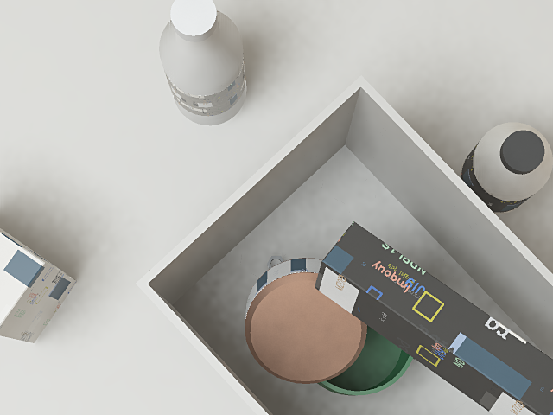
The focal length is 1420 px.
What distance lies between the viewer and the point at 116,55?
115.8 cm

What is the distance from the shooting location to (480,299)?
1.129 meters

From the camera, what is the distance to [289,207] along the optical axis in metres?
1.138

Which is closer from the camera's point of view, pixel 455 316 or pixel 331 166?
pixel 455 316

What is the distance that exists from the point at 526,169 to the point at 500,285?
0.320 ft

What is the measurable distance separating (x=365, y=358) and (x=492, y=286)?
4.56 inches

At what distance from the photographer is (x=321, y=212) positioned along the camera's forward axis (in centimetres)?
113.8

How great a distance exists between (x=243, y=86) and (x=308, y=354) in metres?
0.229

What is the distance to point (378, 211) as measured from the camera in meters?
1.138

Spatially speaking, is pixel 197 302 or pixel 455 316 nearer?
pixel 455 316

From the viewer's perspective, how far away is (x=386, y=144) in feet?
3.300

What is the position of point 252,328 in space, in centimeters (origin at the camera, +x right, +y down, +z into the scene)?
(-1.6, 8.3, 98.3)

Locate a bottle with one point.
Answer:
(508,166)

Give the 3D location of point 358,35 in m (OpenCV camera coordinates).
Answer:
(0.067, -0.140, 1.160)

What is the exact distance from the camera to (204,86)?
1010 millimetres

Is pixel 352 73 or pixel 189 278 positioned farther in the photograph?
pixel 352 73

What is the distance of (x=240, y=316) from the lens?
3.697ft

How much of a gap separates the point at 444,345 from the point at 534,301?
0.389ft
